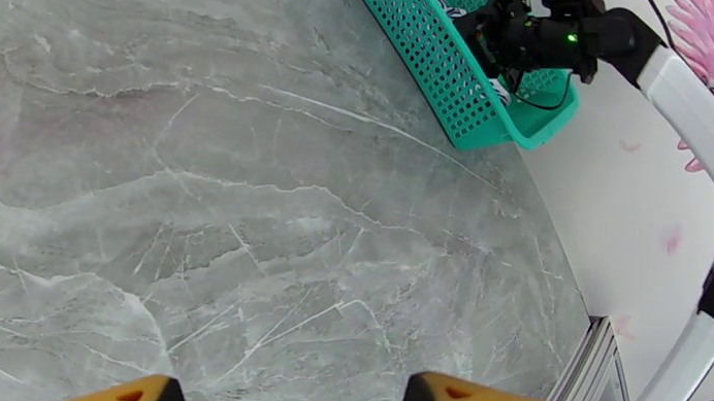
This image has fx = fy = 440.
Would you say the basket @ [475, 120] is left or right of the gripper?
right
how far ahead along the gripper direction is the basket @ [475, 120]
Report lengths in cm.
36.3 cm
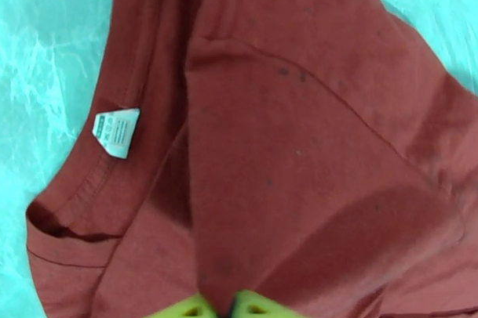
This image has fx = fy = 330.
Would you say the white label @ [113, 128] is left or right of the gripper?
left
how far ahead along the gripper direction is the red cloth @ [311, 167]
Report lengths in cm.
9.5 cm
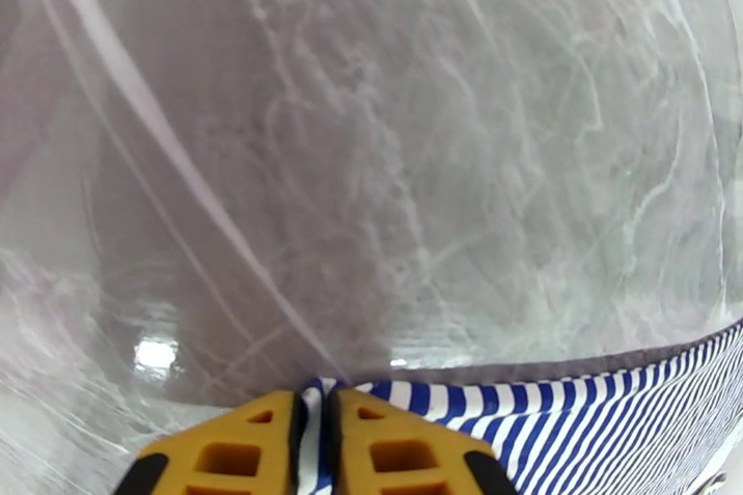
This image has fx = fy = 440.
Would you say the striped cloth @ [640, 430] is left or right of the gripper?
right
